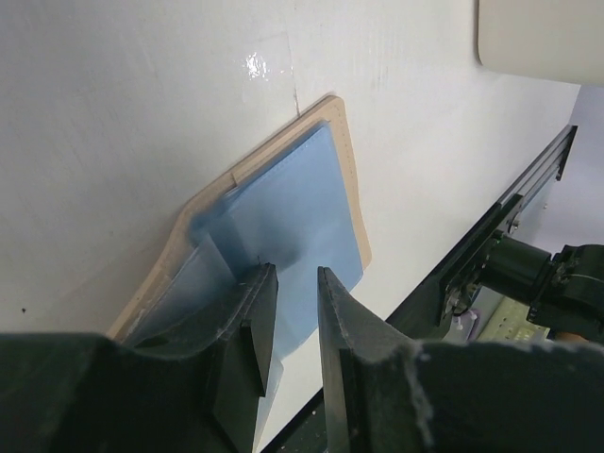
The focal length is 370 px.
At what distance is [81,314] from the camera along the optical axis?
4.28 inches

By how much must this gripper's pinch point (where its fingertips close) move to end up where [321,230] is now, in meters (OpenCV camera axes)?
(0.013, -0.016, 0.021)

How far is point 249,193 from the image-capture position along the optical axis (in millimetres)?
131

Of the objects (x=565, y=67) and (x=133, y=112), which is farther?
(x=565, y=67)

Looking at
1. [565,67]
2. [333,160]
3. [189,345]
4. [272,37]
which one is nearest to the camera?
[189,345]

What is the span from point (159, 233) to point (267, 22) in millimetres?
75

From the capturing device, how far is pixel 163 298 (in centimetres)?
12.3

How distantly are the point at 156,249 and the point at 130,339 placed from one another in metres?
0.03

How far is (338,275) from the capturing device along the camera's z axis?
196 millimetres

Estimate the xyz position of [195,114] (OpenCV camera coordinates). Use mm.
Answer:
(-32, -35, 110)

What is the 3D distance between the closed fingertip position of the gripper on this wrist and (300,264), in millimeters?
19

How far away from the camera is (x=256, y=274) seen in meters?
0.13

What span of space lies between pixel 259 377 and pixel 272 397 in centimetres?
10.8

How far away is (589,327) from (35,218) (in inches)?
15.63

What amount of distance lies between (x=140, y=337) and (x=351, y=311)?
2.86 inches

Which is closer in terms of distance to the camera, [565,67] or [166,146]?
[166,146]

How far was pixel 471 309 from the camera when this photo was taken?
494mm

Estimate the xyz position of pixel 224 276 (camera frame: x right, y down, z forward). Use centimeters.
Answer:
(-2.9, 1.8, 13.8)

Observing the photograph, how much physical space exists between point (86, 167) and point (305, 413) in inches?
8.57

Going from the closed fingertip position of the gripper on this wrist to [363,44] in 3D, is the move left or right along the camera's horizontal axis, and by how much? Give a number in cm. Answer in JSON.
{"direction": "right", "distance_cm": 3.0}

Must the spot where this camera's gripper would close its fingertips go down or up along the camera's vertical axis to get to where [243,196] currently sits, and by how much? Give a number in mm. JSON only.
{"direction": "up", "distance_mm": 28}

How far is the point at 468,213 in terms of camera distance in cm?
33.6

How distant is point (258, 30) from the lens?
4.49 inches

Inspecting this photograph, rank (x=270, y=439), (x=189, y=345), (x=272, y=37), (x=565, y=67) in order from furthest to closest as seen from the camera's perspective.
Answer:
(x=270, y=439) → (x=565, y=67) → (x=272, y=37) → (x=189, y=345)

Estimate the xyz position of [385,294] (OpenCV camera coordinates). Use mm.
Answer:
(60, 47, 268)

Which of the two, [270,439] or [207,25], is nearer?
[207,25]

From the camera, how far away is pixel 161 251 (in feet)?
0.39
